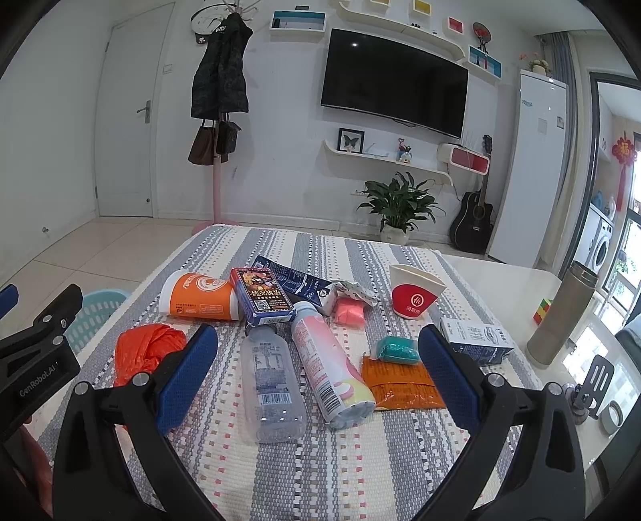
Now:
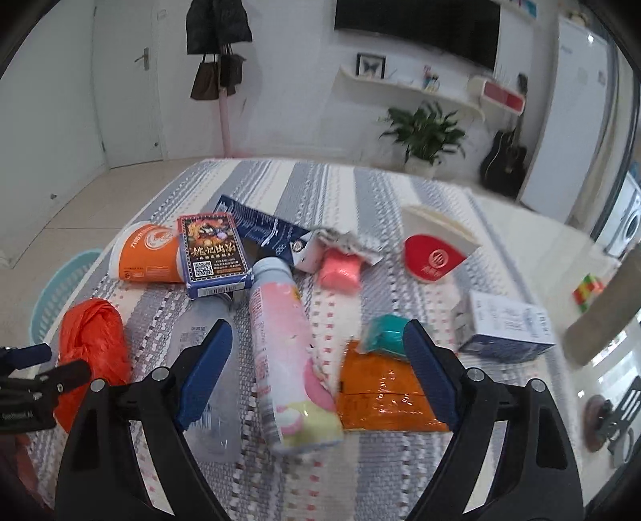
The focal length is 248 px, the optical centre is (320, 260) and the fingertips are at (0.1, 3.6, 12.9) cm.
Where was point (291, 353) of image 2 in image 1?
[335, 355]
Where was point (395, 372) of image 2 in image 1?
[398, 371]
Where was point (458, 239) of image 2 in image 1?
[431, 285]
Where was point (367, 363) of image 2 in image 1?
[378, 366]
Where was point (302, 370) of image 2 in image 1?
[345, 364]
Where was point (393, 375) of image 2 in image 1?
[397, 373]
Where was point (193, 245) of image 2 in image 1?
[250, 289]
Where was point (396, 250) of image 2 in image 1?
[385, 299]
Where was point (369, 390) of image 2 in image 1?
[383, 382]
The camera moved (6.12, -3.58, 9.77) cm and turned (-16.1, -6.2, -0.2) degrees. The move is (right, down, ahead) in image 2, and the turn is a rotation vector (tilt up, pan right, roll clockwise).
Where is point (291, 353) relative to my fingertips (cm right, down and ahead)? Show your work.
In image 1: (335, 355)
Lens distortion: small
Corrected for the turn = (335, 355) rotated by (16.1, 6.2, 0.2) degrees = (360, 282)
Parallax in y = 282 - 353 = -71 px
Pixels from centre = 282 - 260 = 22 px
Depth = (focal length * move down - pixels from centre * move ahead) / parallax = (248 * (-3.58) - 22 * 9.77) / (-71) = (-887.84 - 214.94) / (-71) = -1102.78 / (-71) = 15.5 cm
Right of the camera ≈ -1.9 cm
Down from the camera ≈ 6.1 cm
Offset = (right, down, depth) - fingertips = (-1.9, 6.1, 15.5) - (0.1, 3.6, 12.9) = (-2.0, 2.5, 2.6) cm
Would the fingertips close on that exact spot? no
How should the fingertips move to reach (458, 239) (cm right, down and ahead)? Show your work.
In image 1: (431, 285)
Lens distortion: too large to triangulate
Depth ≈ 23.0 cm
Right of the camera ≈ 14.4 cm
Down from the camera ≈ -2.2 cm
Offset = (right, down, depth) - fingertips = (14.4, -2.2, 23.0) - (0.1, 3.6, 12.9) = (14.3, -5.8, 10.1) cm
Would the fingertips close on that exact spot? no
